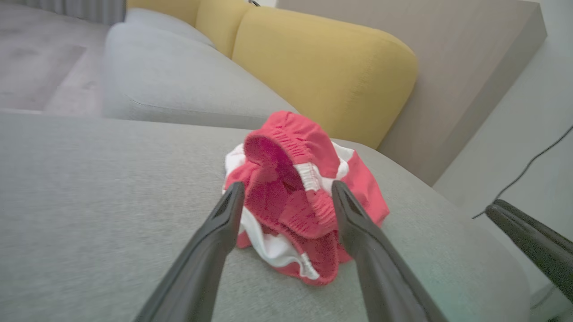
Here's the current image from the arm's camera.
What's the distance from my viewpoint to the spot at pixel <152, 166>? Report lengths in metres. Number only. 0.231
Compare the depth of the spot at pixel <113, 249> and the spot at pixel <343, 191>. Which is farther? spot at pixel <113, 249>
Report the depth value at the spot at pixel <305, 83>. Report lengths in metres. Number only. 0.849
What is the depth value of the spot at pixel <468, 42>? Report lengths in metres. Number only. 0.685
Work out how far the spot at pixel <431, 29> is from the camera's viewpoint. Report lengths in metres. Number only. 0.775
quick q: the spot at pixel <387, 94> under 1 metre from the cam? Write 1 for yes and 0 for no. 1
